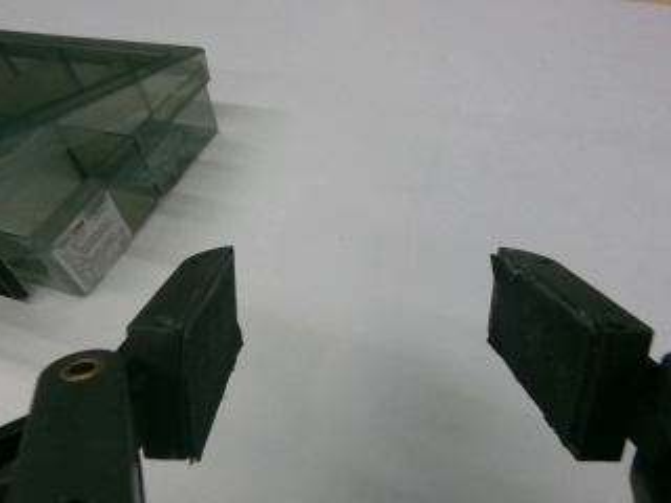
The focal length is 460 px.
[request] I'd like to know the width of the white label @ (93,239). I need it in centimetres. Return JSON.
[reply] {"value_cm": 3.4}
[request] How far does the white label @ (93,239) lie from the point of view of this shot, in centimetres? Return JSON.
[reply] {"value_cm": 19.4}
